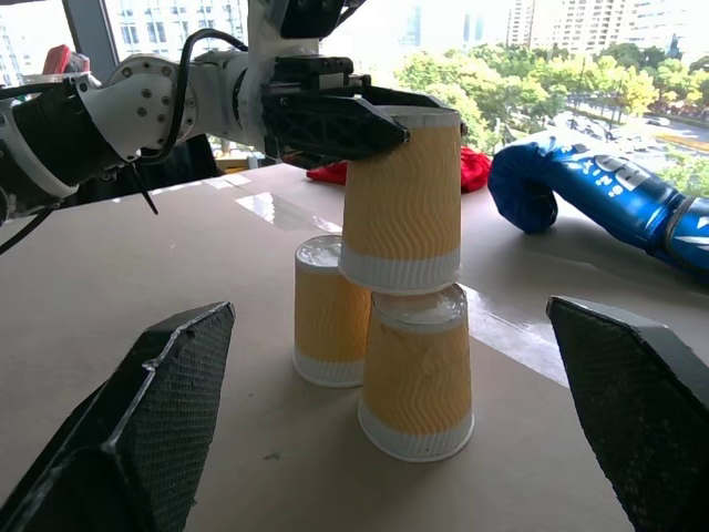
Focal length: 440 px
In this image, the depth of pixel 189,110 is roughly 289 millimetres.
Pixel 526,318 lies at roughly 344 millimetres from the camera.
For pixel 226,125 versus pixel 245,176, closer to the camera is pixel 226,125.
The segment joining pixel 260,275 and pixel 129,267 has a length of 157 millimetres.
The distance of pixel 406,401 from pixel 526,318 is about 161 millimetres.
Looking through the camera, pixel 129,267 is about 473 millimetres away.
Going straight from pixel 189,110 to pixel 245,176 covers 484 millimetres.
